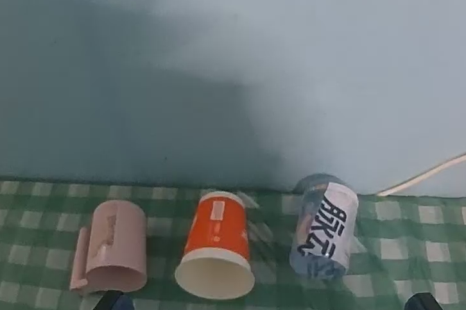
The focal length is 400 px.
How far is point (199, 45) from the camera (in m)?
0.372
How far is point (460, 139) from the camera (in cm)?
45.1
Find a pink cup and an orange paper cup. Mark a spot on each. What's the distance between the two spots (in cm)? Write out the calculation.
Pink cup: pixel (112, 246), depth ≈ 41.9 cm
Orange paper cup: pixel (215, 269), depth ≈ 42.5 cm
Gap in the image plane ≈ 12.1 cm
Depth gap = 42.5 - 41.9 = 0.6 cm
Straight-line distance = sqrt(gap in the image plane^2 + depth gap^2) = sqrt(12.1^2 + 0.6^2) = 12.1 cm
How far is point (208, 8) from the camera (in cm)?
33.9
